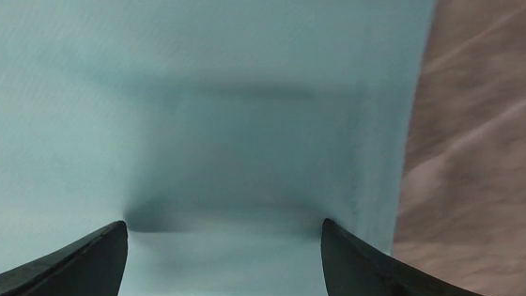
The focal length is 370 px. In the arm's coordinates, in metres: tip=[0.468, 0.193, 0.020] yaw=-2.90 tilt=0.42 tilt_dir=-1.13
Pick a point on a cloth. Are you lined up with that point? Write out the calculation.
Cloth: pixel (224, 102)
Spot straight below the gripper: (224, 227)
Offset right in the image ≈ 0.002 m
Offset up in the image ≈ 0.052 m
Image right, in the arm's axes = (cos(yaw), sin(yaw)) = (cos(-2.90), sin(-2.90)) = (-0.971, -0.239)
Image up, in the arm's axes = (-sin(yaw), cos(yaw)) = (0.239, -0.971)
Move = offset right * image right + offset up * image up = 0.002 * (-0.971, -0.239) + 0.052 * (0.239, -0.971) = (0.010, -0.051) m
Target = tip + move = (0.468, 0.193) + (0.010, -0.051) = (0.478, 0.142) m
Distance to move = sqrt(0.010^2 + (-0.051)^2) = 0.052 m
Lined up (within 0.02 m)? 0.052 >= 0.02, so no
